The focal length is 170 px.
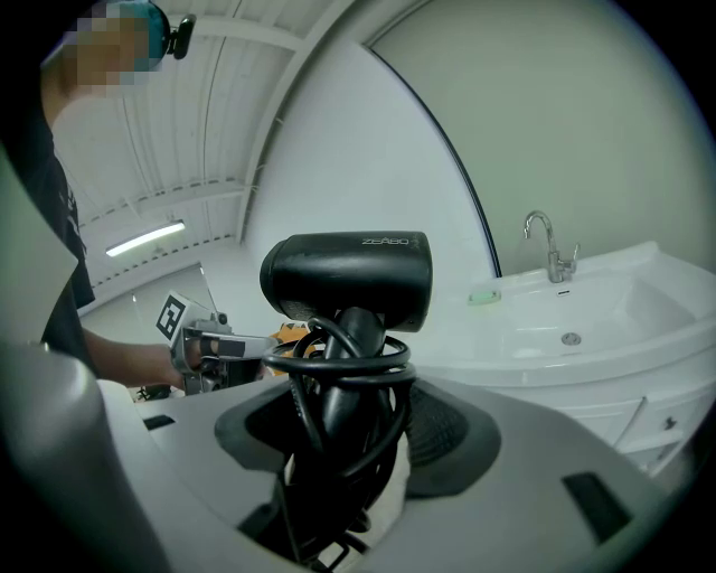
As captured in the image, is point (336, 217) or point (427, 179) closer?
point (427, 179)

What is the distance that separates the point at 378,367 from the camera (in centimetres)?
8.2

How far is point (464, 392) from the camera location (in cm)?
6.6

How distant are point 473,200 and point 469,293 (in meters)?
0.415

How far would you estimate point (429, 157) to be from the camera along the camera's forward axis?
590mm

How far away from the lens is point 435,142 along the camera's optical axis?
54.2 cm

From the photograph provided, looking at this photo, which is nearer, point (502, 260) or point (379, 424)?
point (379, 424)

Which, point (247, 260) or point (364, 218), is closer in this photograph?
point (364, 218)

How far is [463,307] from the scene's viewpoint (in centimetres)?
60.8

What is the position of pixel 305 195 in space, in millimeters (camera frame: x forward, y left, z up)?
(1250, 431, 743)

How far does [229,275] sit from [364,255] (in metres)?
3.842

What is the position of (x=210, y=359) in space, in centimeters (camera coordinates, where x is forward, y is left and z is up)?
(17.5, 20.1, -10.0)

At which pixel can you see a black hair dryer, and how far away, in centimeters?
(347, 276), 10.5 centimeters

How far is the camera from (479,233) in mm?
576

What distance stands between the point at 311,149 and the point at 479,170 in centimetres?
111.2

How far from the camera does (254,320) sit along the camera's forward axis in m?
3.030

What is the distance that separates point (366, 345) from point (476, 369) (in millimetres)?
536

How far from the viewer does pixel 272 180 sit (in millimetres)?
1556
